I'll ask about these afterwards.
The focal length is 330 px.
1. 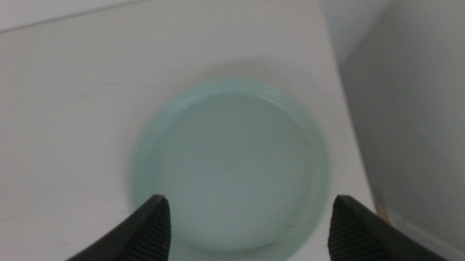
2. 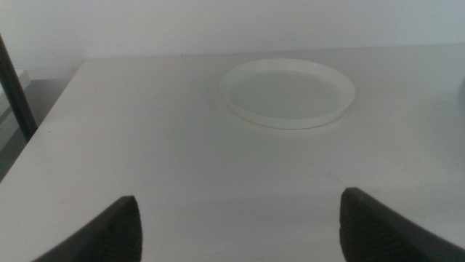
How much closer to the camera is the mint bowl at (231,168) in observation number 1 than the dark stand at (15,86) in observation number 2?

6.2 centimeters

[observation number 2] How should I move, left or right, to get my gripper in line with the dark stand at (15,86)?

left

